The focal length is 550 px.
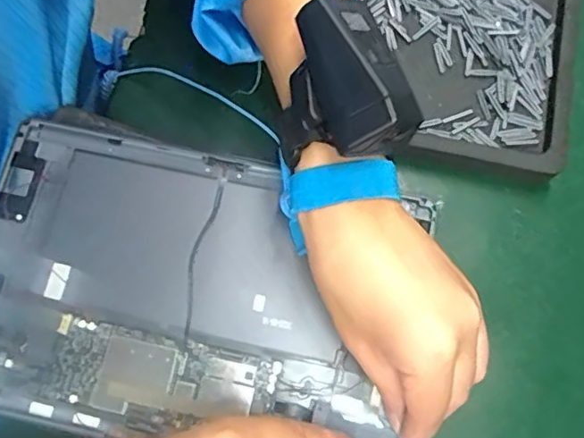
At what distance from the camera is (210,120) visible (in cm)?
35.4

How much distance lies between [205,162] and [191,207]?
2.9cm

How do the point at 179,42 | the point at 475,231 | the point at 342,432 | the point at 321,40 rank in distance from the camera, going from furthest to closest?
the point at 179,42
the point at 475,231
the point at 342,432
the point at 321,40

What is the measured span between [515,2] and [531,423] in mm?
263

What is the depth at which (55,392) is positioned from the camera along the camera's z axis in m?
0.289

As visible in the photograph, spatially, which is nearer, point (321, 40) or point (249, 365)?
point (321, 40)

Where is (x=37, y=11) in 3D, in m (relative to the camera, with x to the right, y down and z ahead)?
(-0.130, -0.106, 0.277)

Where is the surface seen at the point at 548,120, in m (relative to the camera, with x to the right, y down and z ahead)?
(0.154, -0.059, 0.334)

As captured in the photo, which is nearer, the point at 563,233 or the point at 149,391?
the point at 149,391

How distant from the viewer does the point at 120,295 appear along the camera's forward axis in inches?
12.13

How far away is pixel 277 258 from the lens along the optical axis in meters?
0.315

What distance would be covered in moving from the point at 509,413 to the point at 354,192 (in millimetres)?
160

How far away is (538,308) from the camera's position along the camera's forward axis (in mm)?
325

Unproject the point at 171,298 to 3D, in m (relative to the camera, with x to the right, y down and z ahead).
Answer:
(-0.069, 0.045, 0.308)

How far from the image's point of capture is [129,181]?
32.7cm

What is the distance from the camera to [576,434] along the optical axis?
0.997ft

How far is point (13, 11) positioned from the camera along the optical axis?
26.7 centimetres

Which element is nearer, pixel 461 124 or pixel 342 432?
pixel 342 432

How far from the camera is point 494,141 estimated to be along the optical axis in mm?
335

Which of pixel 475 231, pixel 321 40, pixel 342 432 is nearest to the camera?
pixel 321 40

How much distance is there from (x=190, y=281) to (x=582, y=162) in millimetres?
251

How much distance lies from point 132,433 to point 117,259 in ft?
0.316

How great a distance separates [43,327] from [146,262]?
6.6 cm
